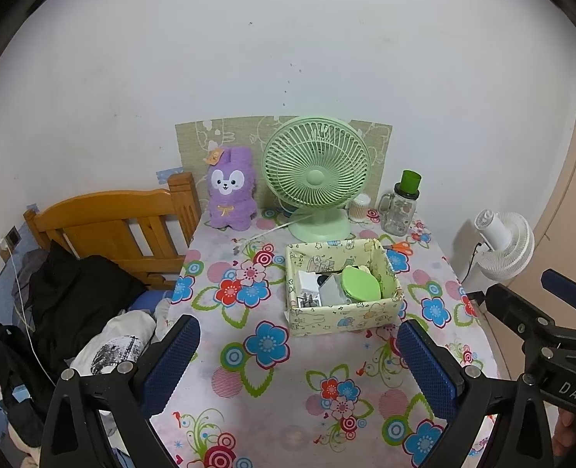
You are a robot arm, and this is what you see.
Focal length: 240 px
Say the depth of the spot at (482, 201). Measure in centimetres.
73 cm.

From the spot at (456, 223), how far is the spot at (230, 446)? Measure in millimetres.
1034 mm.

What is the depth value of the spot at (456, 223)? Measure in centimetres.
80 cm.

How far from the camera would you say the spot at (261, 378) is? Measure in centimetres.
35 cm.

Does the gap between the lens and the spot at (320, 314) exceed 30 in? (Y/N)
N.

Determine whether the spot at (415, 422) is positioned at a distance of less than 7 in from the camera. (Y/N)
N.

